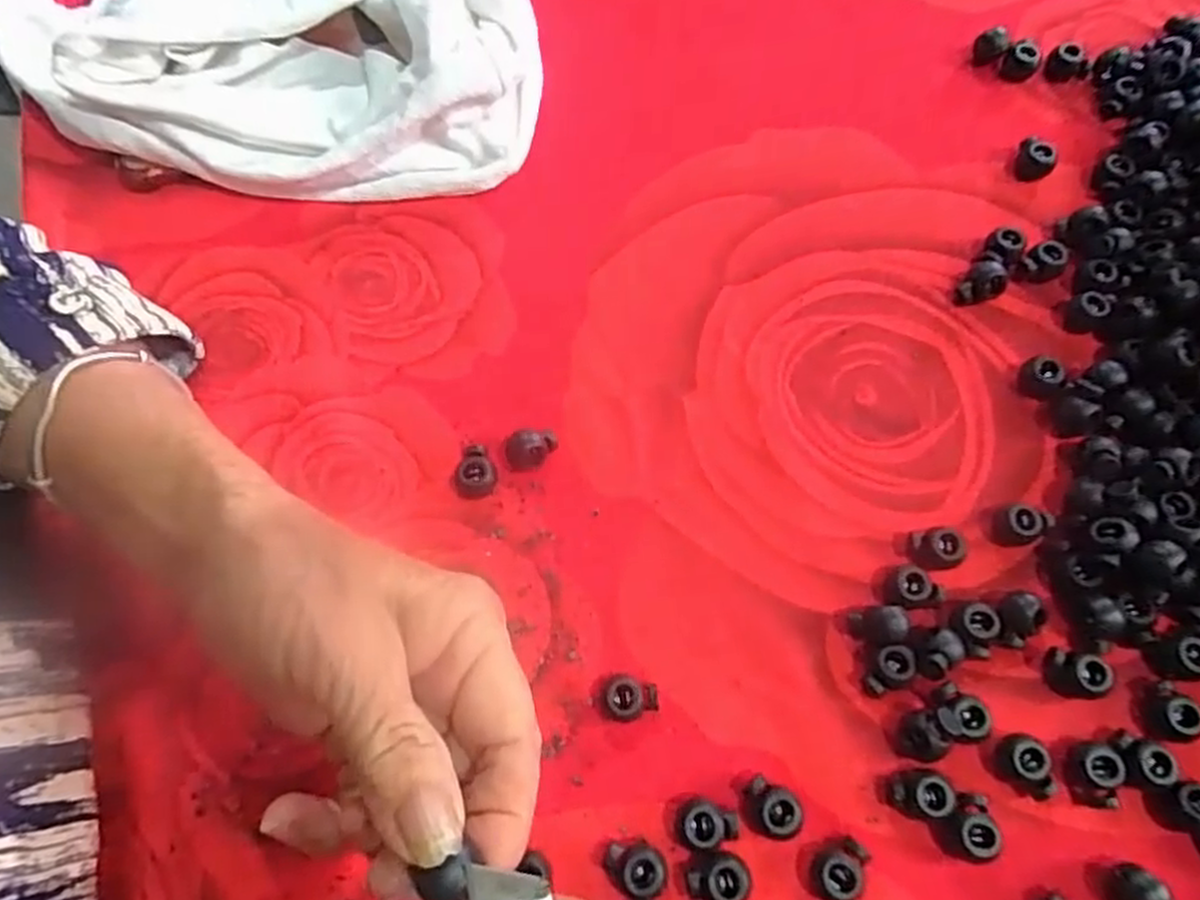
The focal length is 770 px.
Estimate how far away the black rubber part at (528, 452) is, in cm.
29.1
